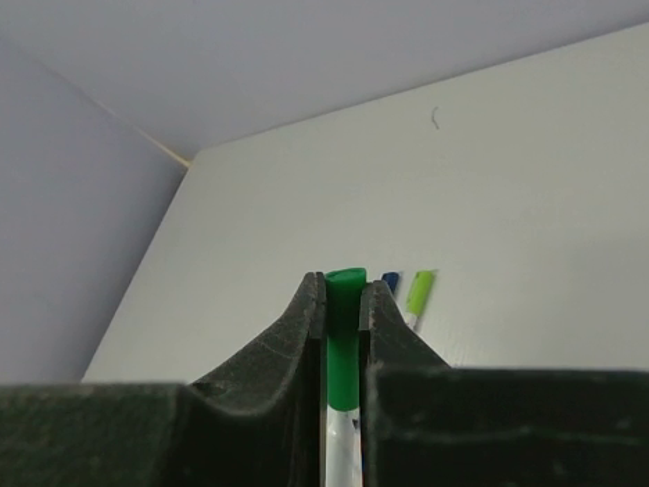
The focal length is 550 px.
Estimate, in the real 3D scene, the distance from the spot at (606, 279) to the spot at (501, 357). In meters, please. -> 0.094 m
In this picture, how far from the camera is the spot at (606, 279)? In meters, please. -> 0.370 m
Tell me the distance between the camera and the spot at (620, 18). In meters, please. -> 0.467 m
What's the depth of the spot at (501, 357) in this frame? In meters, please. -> 0.395 m
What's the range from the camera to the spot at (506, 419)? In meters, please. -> 0.032 m
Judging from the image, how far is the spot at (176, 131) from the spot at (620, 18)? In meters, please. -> 0.656 m
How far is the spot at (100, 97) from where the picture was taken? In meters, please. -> 0.859 m
